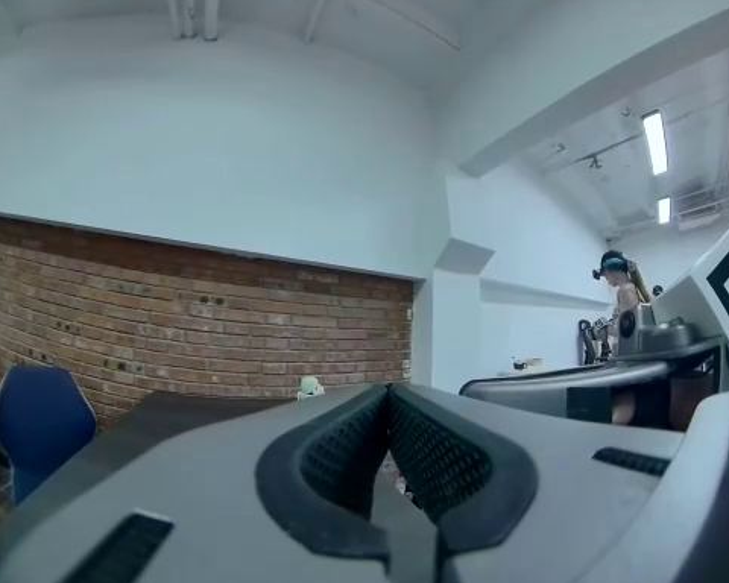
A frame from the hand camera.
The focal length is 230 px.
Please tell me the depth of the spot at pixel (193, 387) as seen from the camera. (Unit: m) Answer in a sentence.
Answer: The spot at pixel (193, 387) is at a depth of 1.17m.
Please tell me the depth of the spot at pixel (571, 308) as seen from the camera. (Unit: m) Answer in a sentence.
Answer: The spot at pixel (571, 308) is at a depth of 3.02m.
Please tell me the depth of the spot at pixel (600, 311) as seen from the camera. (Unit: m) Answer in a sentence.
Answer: The spot at pixel (600, 311) is at a depth of 3.75m.
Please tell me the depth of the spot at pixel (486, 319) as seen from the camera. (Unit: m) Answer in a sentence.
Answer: The spot at pixel (486, 319) is at a depth of 2.14m.
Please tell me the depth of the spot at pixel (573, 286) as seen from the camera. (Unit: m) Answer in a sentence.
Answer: The spot at pixel (573, 286) is at a depth of 2.80m.
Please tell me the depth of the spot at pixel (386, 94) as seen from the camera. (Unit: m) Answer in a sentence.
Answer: The spot at pixel (386, 94) is at a depth of 1.68m.
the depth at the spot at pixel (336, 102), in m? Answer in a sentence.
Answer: The camera is separated from the spot at pixel (336, 102) by 1.49m.
